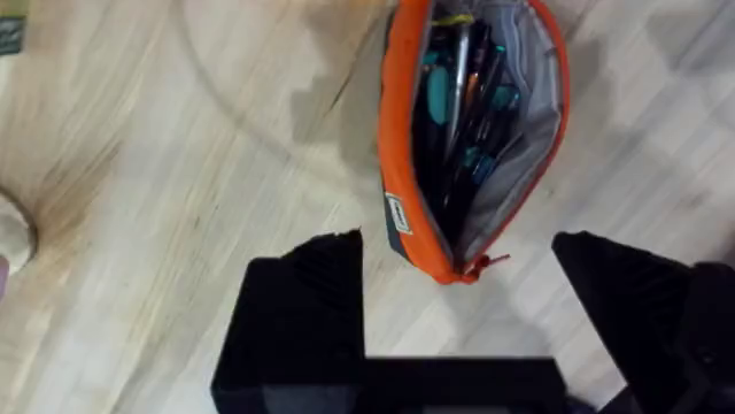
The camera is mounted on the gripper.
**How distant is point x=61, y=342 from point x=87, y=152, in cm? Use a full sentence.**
As the crow flies, point x=87, y=152 to point x=61, y=342 is 21.4 cm.

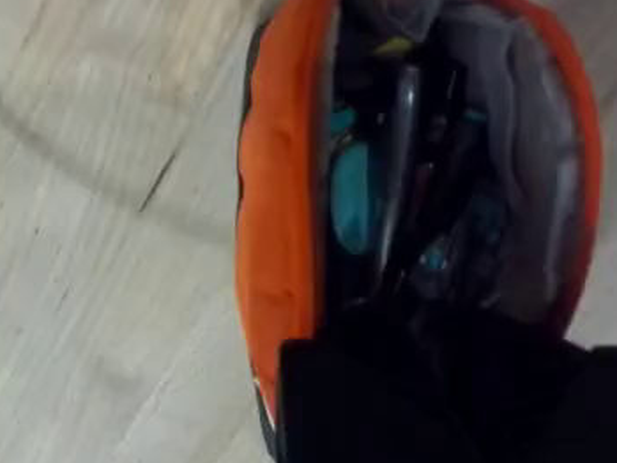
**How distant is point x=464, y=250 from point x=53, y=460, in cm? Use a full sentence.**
As the crow flies, point x=53, y=460 to point x=464, y=250 is 23.2 cm.

